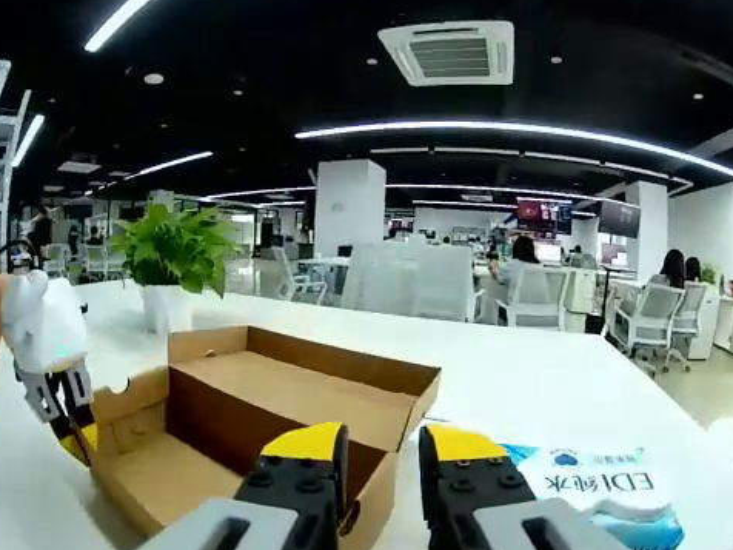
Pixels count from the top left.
Query: What's the camera's distance to point (339,65)?
Result: Somewhere near 2.46 metres.
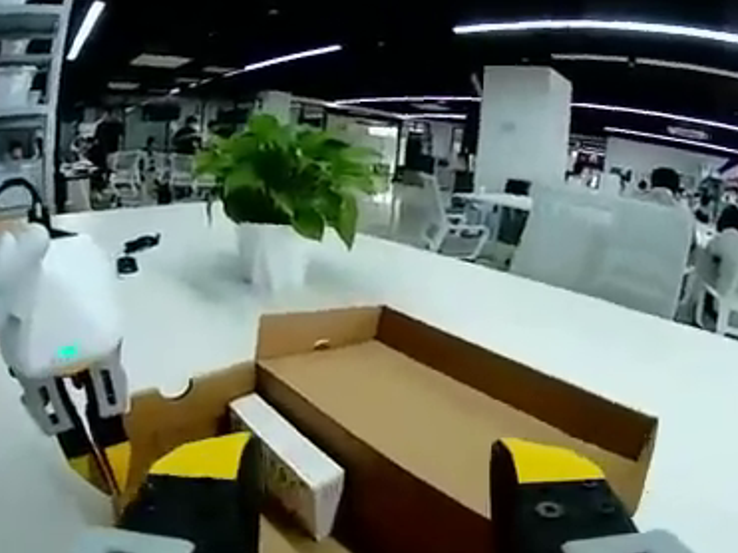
Query: What's the camera's distance to point (605,408)?
Result: Somewhere near 0.29 metres.
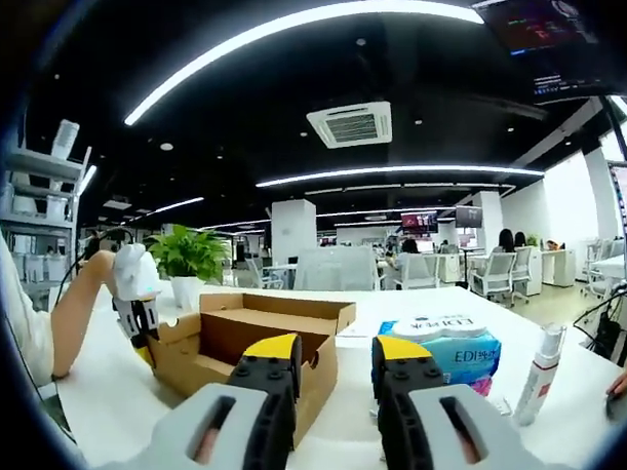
Query: What's the camera's distance to point (395,189)?
Result: Somewhere near 4.72 metres.
